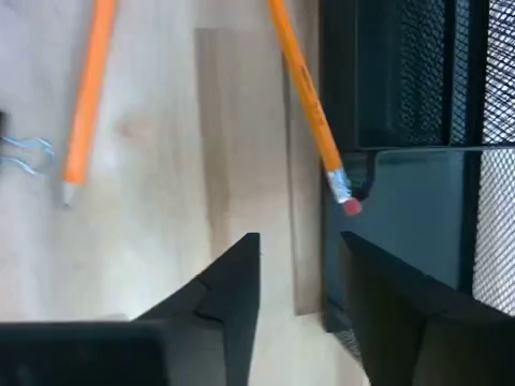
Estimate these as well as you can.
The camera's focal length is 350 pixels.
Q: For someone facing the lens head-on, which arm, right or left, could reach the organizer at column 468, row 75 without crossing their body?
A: left
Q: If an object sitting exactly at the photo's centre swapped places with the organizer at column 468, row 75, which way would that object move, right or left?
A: right
